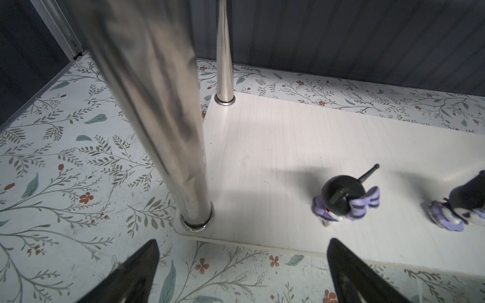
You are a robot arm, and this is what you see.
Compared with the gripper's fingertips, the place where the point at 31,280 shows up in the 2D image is lower.
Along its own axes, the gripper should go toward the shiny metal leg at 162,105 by 2.4 centimeters left and 7.6 centimeters up.
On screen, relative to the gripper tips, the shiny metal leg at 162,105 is higher.
